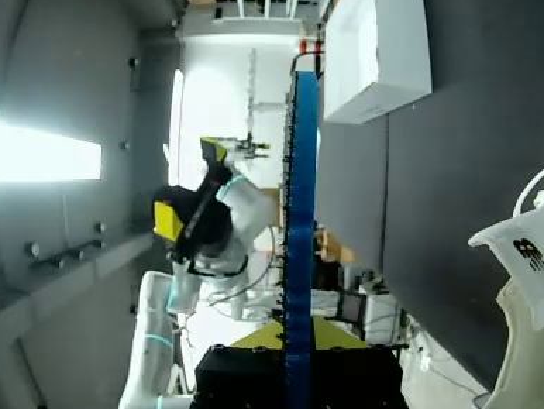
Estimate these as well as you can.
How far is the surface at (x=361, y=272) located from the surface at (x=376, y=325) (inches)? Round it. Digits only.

24

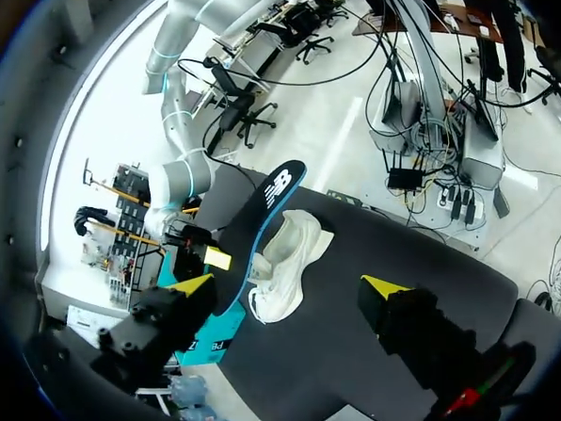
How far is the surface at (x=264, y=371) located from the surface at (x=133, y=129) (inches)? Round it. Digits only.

131

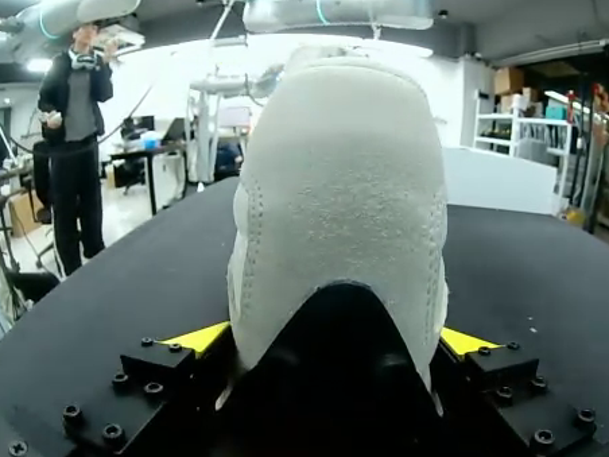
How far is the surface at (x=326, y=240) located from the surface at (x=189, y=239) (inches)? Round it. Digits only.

9

